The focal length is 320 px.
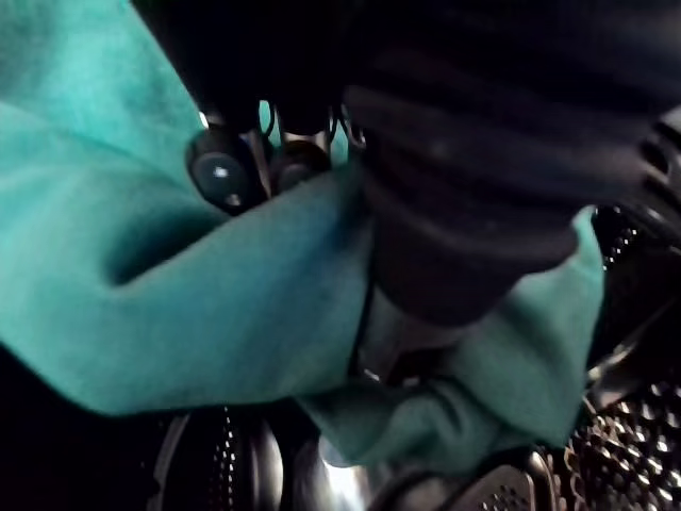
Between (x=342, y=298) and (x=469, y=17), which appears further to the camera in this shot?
(x=342, y=298)

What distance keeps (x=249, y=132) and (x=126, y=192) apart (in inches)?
1.14

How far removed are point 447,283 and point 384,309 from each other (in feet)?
0.05

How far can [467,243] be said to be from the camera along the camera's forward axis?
51 millimetres

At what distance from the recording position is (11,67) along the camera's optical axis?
10.3 centimetres

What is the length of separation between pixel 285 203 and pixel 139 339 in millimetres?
37

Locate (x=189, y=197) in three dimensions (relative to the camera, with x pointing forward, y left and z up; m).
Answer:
(0.075, 0.037, 0.016)

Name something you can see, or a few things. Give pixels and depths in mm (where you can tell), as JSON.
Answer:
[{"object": "perforated drum", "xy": [628, 437]}, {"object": "teal cloth", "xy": [214, 309], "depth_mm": 62}]

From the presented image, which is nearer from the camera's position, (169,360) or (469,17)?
(469,17)

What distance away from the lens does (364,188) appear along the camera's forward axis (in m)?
0.06

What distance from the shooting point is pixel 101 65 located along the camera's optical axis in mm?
108

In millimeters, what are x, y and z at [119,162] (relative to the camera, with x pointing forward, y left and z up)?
(73, 52, 23)

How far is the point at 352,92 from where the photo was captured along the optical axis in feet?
0.16

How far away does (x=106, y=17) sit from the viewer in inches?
4.18

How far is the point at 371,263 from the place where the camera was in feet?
0.22

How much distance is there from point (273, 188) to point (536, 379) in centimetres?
8.3

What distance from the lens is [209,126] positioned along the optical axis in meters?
0.07
